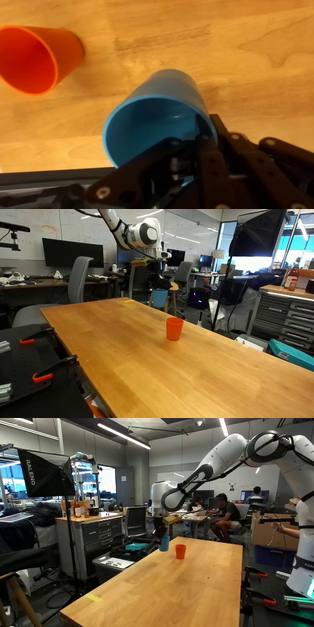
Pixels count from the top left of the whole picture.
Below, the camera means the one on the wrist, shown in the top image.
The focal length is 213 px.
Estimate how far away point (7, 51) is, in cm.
25.9
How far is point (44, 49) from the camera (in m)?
0.318
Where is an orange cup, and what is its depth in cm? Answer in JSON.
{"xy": [65, 48], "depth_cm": 26.2}
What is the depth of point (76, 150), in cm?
39.6
